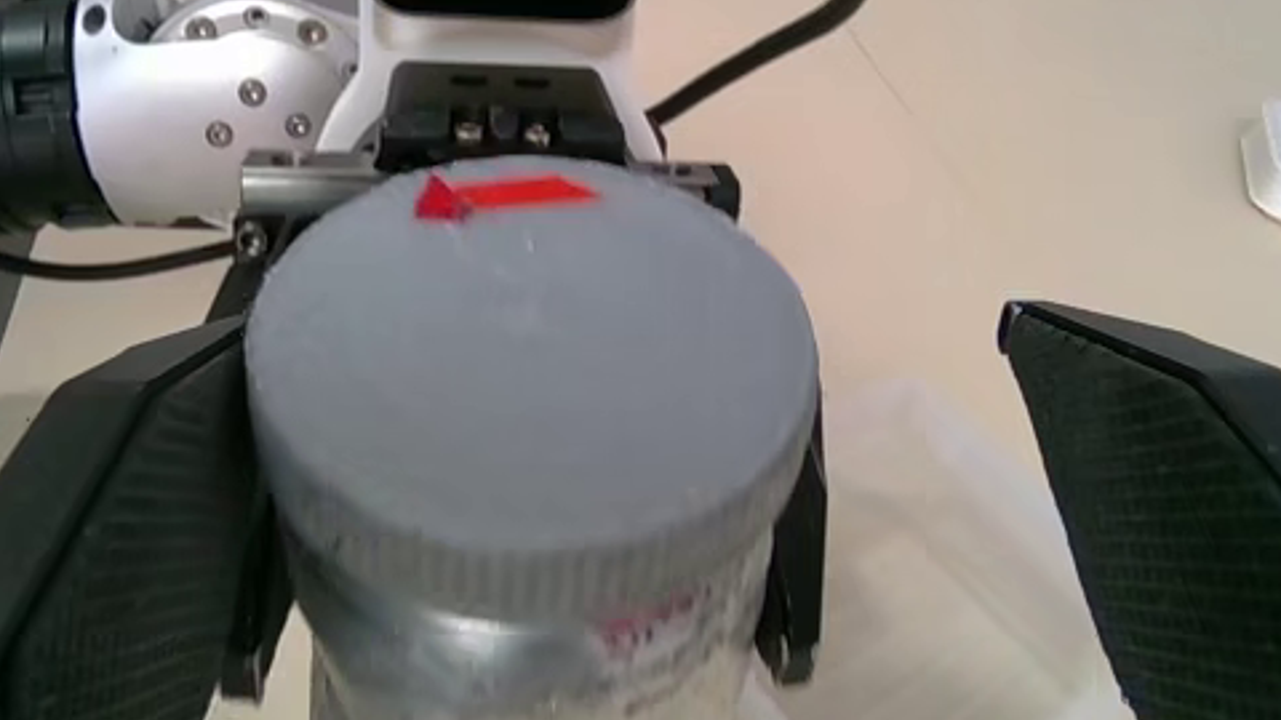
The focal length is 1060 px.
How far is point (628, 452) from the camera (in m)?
0.08
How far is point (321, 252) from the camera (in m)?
0.10
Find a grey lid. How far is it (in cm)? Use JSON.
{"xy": [535, 412], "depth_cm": 8.2}
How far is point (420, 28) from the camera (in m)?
0.17
